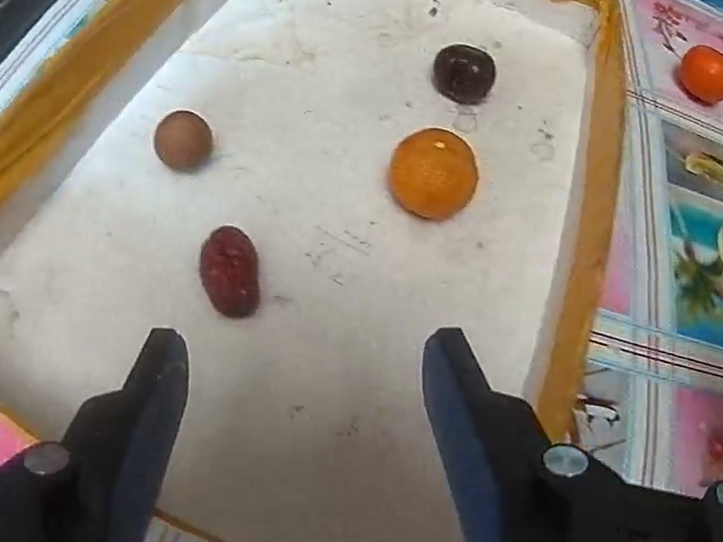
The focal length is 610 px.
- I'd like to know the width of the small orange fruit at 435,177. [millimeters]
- About 31 millimeters
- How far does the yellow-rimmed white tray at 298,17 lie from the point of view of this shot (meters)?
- About 0.281 meters
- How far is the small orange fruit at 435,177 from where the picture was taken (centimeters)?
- About 20.4 centimeters
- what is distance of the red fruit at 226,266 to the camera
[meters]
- About 0.185 meters
